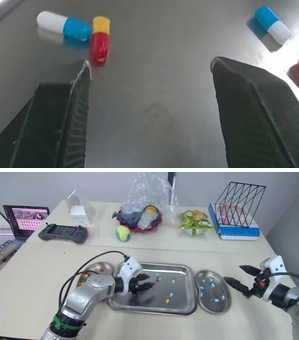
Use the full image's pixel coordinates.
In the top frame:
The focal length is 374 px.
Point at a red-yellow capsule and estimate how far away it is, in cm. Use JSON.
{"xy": [98, 40], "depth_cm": 14.7}
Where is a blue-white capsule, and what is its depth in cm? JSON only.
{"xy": [64, 25], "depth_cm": 15.0}
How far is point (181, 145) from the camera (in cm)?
12.9
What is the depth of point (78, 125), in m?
0.077
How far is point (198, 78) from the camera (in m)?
0.146
